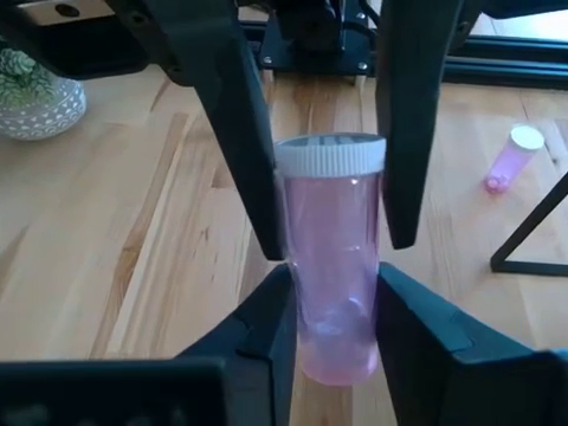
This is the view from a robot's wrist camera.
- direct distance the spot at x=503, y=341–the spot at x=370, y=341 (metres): 0.044
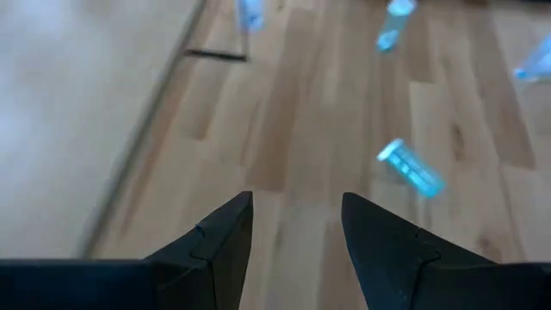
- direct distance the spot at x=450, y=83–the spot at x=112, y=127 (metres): 0.373
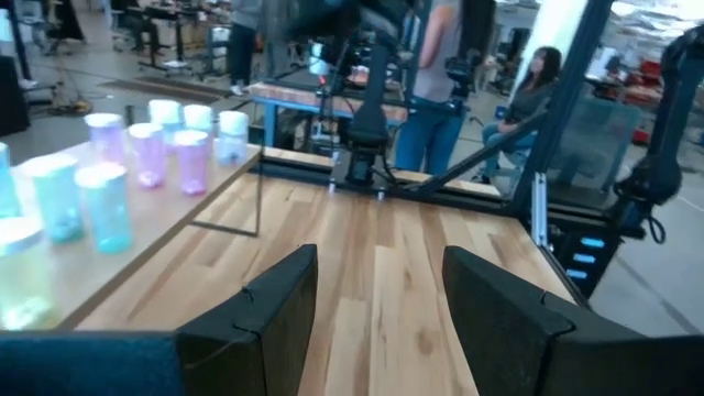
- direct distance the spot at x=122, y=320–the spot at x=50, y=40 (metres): 5.032
